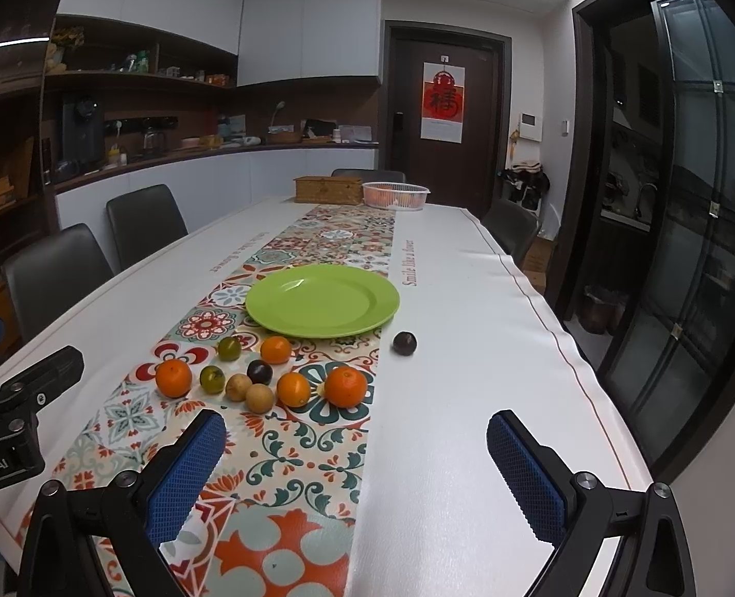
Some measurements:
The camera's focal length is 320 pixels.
- point-to-point distance the woven box @ <328, 189>–the white basket @ <395, 194>: 26 cm
- depth order the largest @ <346, 386> vs the woven box @ <328, 189> - farther: The woven box
- the white basket @ <395, 194>-point <290, 132> closer to camera: The white basket @ <395, 194>
- more distant of point <199, 561> / point <599, 375>: Point <599, 375>
